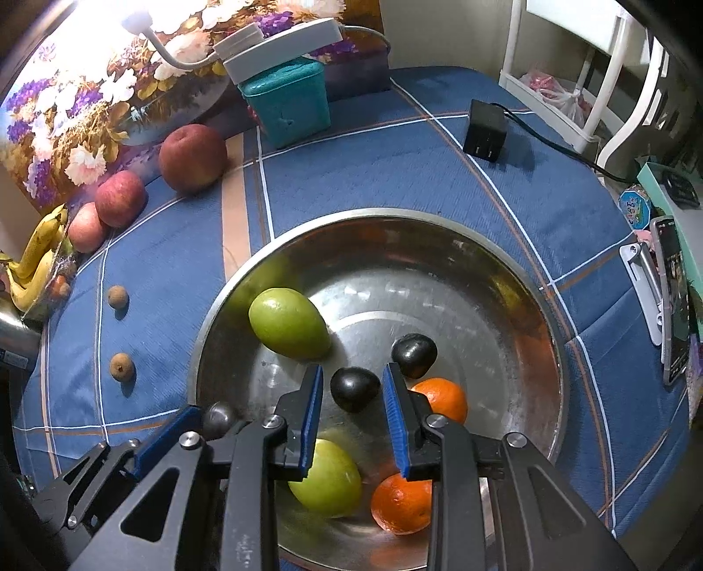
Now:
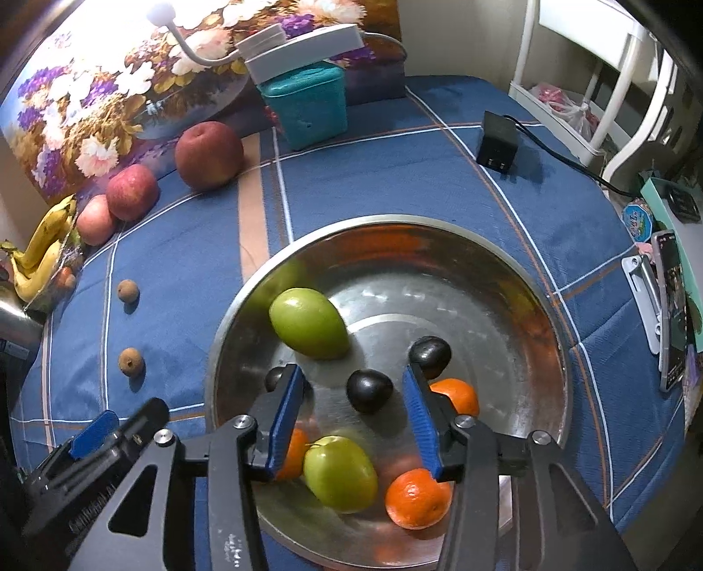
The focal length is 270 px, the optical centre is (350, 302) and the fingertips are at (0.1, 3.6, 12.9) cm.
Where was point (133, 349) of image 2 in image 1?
[124, 354]
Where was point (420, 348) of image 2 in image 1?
[403, 346]
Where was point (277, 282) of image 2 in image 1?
[256, 282]
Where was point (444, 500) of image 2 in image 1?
[429, 504]
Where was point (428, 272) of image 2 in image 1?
[413, 267]
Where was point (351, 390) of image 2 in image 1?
[335, 390]
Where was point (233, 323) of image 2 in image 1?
[213, 325]
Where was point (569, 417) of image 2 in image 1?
[565, 415]
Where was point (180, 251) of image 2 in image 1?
[167, 254]
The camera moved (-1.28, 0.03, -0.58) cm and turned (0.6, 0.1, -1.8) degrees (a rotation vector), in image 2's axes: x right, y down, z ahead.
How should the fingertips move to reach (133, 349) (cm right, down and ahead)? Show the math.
In image 1: (124, 354)
Lens distortion: too large to triangulate
Estimated depth ≈ 18.3 cm
Right of the camera ≈ -19.6 cm
Down from the camera ≈ 4.3 cm
Offset = (right, down, depth) - fingertips = (-19.6, 4.3, 18.3) - (0.1, 3.6, 12.9) = (-19.7, 0.7, 5.4) cm
If I closed now, would that point be between the fingertips? no
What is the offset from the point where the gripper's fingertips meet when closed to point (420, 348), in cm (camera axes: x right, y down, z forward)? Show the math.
In image 1: (403, 346)
Lens distortion: small
Corrected for the turn = (403, 346) rotated by (-0.6, -0.1, 1.8) degrees = (401, 351)
Parallax in x = 401 - 420 = -19 px
Pixels from centre = 401 - 350 = 51 px
Depth = (focal length · move right - pixels from centre · move ahead) / parallax = (270 · (-1.28) - 51 · (-0.58)) / (-19) = (-345.6 - (-29.58)) / (-19) = -316.02 / (-19) = 16.6 cm
Right of the camera = (x - centre x) · depth / focal length = (420 - 350) · 16.6 / 270 = 4.3 cm
Down from the camera = (y - centre y) · depth / focal length = (348 - 302) · 16.6 / 270 = 2.8 cm
Offset = (right, down, depth) - fingertips = (4.3, 2.8, 16.6) - (0.1, 3.6, 12.9) = (4.2, -0.8, 3.7) cm
If I closed now, would that point be between the fingertips? no
